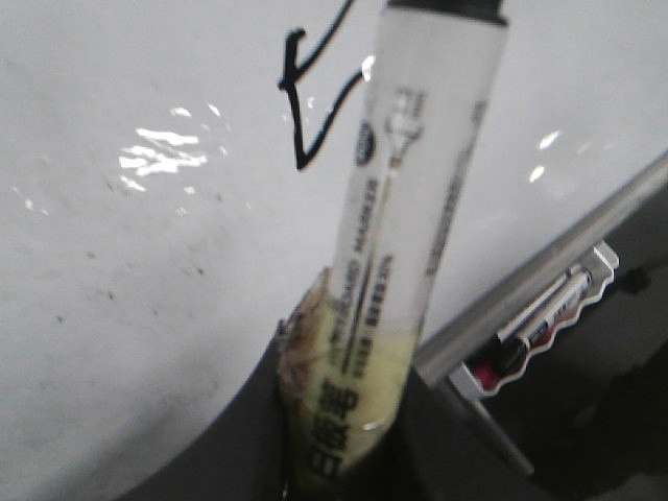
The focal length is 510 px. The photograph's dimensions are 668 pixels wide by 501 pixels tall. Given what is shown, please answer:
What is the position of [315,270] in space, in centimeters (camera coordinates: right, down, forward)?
(-0.7, 1.5, 18.8)

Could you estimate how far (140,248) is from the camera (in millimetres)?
150

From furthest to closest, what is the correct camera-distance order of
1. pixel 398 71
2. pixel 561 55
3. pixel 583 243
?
pixel 583 243 > pixel 561 55 > pixel 398 71

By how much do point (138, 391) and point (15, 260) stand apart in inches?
2.06

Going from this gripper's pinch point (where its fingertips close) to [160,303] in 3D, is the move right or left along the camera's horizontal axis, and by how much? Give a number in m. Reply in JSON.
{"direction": "left", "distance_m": 0.052}

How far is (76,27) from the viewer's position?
0.132 metres

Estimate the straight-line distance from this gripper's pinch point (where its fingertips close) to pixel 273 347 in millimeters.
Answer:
19

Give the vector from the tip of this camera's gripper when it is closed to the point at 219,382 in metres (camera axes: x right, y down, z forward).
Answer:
(-0.038, 0.018, 0.055)

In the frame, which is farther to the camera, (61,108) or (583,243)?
(583,243)

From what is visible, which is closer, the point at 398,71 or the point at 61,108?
the point at 398,71

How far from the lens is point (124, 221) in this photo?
0.479 ft

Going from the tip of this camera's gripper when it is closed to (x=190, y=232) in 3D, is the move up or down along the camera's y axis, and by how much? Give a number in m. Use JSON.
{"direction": "up", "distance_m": 0.032}

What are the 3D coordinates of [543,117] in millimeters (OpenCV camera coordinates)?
(104, -56, 257)

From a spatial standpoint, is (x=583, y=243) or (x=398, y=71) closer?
(x=398, y=71)

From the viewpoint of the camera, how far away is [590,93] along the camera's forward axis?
0.280m

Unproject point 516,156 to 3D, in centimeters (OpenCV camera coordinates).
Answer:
(8.7, -3.5, 24.9)

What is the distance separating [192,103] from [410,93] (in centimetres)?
10.4

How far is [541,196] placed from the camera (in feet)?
0.875

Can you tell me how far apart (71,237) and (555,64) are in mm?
231

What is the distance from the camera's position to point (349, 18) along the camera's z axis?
0.592 feet

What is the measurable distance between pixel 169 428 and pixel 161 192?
0.074m

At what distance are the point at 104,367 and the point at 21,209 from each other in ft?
0.164

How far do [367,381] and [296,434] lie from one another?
0.016 meters

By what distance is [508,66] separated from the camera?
23.6 centimetres

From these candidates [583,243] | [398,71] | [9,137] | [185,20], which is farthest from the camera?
[583,243]

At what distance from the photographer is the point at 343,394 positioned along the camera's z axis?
0.080 m

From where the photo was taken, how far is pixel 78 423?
147mm
